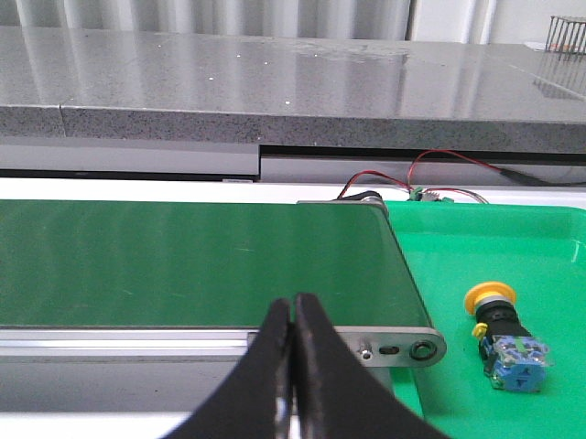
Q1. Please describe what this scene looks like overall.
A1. A large dark green panel with a silver metal edge sits in front of a grey speckled surface. To its right is a bright green area holding a small orange, black and blue item. Some thin red and black wires run behind them, and the dark gripper tip shows at the bottom.

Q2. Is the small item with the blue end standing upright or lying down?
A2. Lying down

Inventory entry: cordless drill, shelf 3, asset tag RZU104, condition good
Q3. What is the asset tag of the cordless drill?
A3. RZU104

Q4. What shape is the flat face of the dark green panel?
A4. Roughly rectangular

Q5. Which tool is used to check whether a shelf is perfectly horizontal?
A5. A spirit level

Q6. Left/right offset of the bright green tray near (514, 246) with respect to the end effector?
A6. Right by 222 millimetres

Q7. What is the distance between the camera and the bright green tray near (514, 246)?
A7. 461 millimetres

